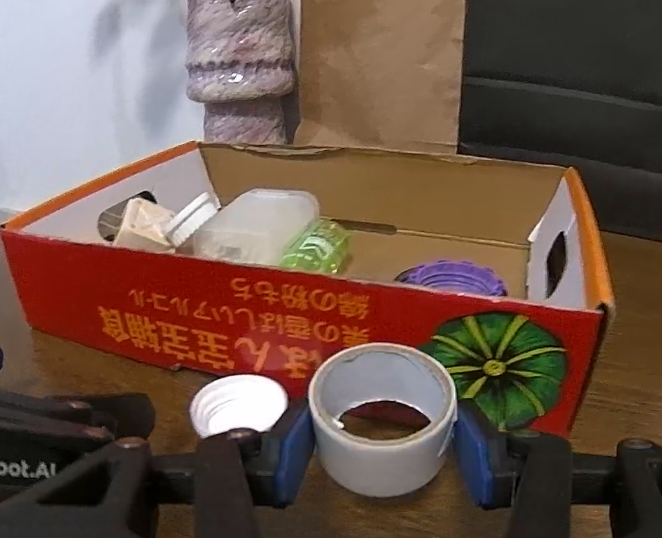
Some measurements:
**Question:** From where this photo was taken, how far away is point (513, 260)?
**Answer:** ~37.1 centimetres

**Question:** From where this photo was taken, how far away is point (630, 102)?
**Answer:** ~38.3 centimetres

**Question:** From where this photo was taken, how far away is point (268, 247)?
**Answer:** ~32.9 centimetres

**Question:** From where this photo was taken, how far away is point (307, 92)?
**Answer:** ~59.9 centimetres

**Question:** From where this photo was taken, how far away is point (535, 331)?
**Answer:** ~17.3 centimetres

